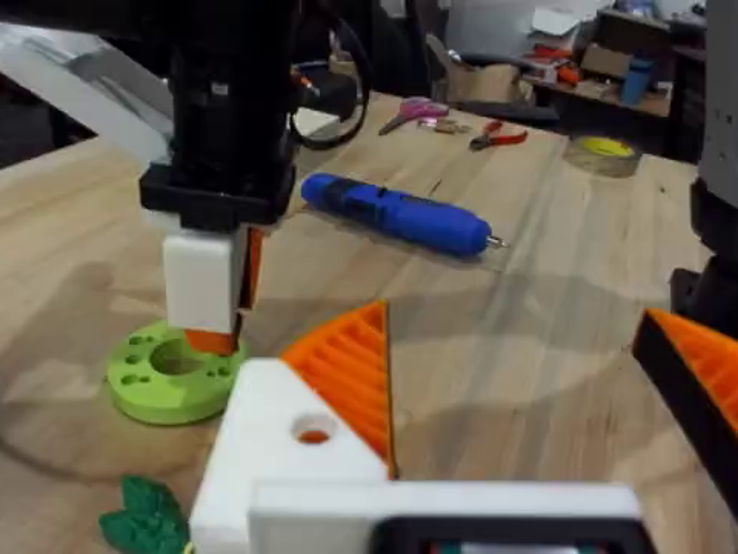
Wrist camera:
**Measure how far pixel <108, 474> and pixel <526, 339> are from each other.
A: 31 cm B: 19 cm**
A

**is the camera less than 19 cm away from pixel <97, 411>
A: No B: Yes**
A

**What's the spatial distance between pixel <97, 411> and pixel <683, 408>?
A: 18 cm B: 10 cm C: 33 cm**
C

